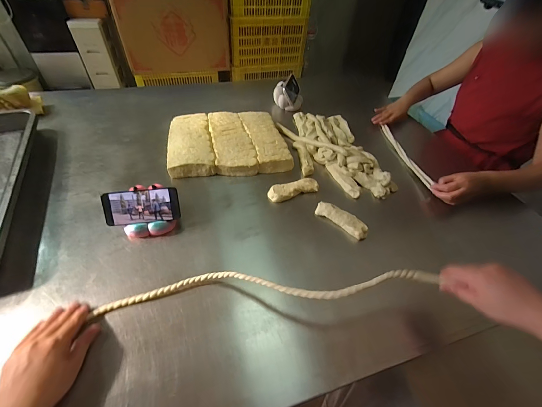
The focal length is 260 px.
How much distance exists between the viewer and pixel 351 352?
0.46 meters

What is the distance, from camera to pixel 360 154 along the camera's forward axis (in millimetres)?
805

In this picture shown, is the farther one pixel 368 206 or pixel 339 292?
pixel 368 206

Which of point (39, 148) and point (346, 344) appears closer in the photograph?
point (346, 344)

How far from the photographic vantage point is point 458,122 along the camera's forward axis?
975mm

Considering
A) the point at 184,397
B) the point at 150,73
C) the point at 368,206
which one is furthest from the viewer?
the point at 150,73

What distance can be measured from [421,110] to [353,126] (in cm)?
76.0

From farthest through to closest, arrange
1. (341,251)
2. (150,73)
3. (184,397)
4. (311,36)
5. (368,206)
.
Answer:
(311,36)
(150,73)
(368,206)
(341,251)
(184,397)

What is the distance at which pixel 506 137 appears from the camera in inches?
33.38

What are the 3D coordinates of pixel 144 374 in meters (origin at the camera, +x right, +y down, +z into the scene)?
(-0.204, 0.277, 0.424)

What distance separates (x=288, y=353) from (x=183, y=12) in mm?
2041

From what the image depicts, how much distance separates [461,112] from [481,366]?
86.4 cm

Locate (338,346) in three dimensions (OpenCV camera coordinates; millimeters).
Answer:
(119, 253, 463)

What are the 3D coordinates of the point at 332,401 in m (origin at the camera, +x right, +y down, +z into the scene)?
(0.137, 0.445, 0.589)

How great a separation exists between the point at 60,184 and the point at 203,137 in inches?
16.06

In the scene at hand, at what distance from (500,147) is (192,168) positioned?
98.7 centimetres

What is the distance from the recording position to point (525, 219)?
73.3cm

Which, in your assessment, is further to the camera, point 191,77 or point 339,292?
point 191,77

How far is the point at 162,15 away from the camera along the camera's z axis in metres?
1.70

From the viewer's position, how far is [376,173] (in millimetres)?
767

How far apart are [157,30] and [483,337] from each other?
2324mm

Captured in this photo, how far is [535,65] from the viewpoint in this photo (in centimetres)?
78.9

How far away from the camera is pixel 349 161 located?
785mm
